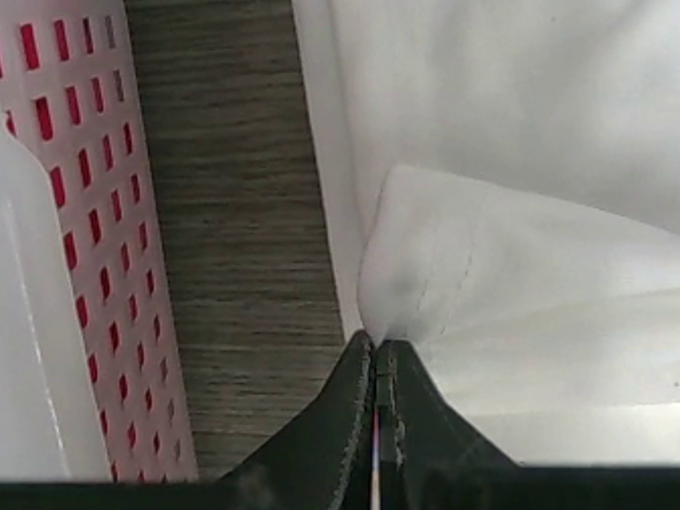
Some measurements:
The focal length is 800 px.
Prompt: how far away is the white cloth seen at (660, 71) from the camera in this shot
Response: I'd estimate 15.5 centimetres.

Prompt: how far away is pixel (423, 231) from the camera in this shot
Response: I'd estimate 16.9 centimetres.

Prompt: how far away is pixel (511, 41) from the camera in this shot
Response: I'd estimate 15.9 centimetres.

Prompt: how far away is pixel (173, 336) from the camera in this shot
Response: I'd estimate 19.6 centimetres.

